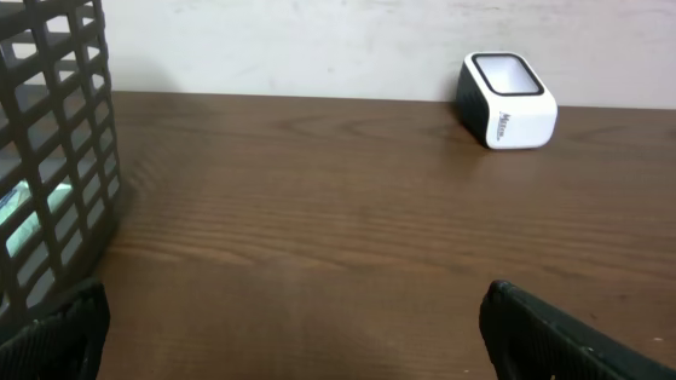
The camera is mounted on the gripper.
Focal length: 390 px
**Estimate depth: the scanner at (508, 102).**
0.460 meters

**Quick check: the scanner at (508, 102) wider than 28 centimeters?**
Nope

